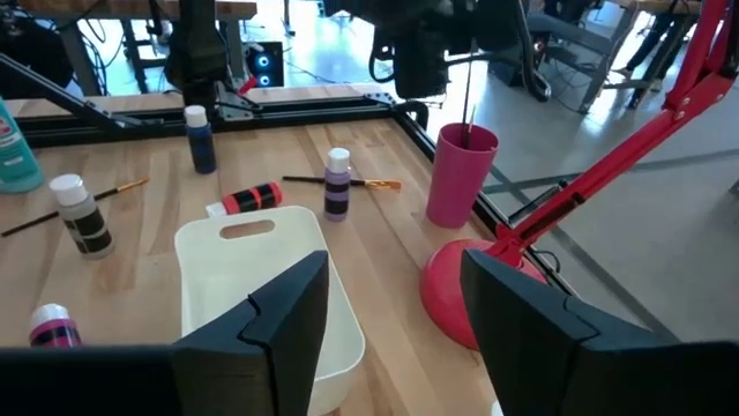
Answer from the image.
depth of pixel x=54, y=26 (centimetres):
136
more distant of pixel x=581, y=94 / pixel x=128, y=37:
pixel x=581, y=94
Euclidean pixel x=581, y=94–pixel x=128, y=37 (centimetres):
344
